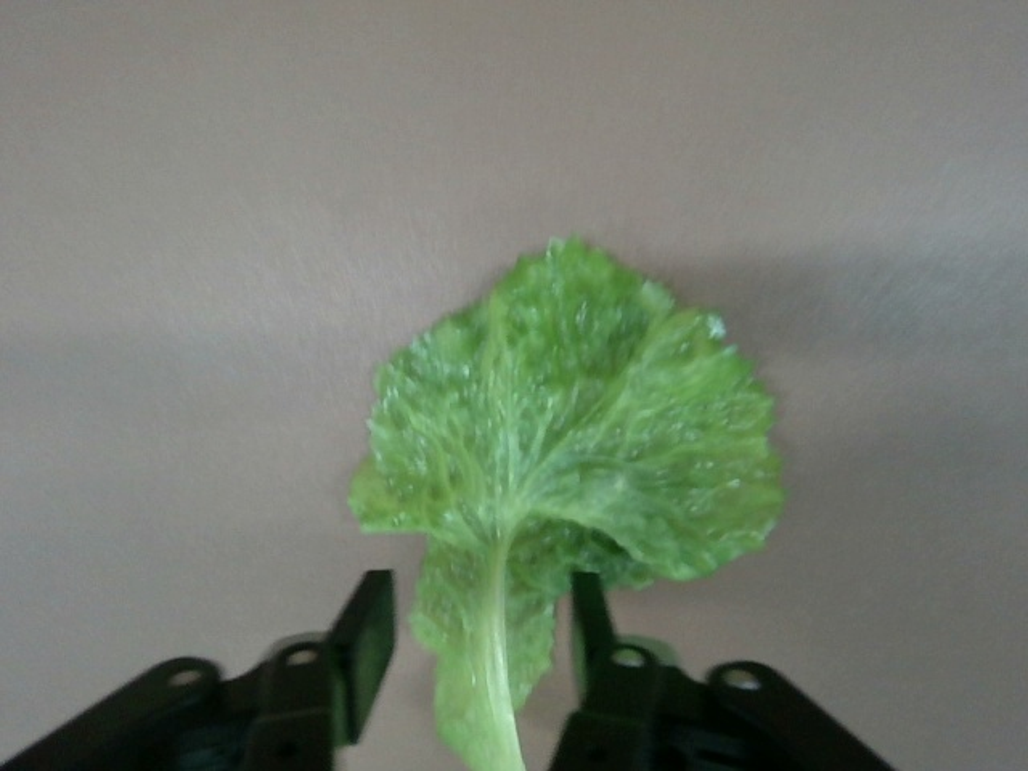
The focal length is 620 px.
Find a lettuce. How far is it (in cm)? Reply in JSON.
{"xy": [575, 424], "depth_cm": 18.8}
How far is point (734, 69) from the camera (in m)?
0.185
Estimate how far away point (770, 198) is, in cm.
18.9
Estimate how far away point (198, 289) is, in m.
0.209
